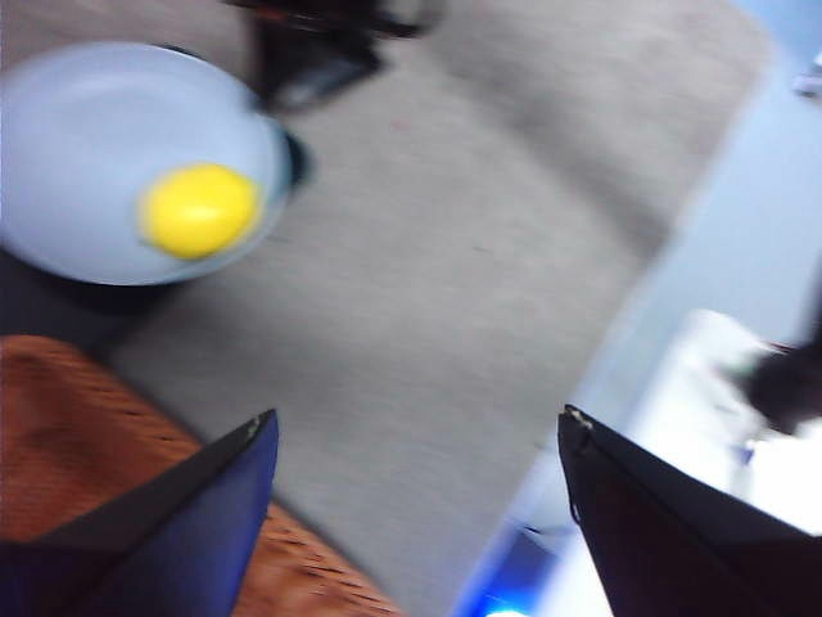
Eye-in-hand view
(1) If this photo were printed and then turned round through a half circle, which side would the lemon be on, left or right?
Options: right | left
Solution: right
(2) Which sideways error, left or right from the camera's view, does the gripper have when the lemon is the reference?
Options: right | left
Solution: right
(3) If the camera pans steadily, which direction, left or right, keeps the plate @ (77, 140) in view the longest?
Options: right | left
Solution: left
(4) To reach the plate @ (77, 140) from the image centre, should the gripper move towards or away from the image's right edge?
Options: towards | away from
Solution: away from
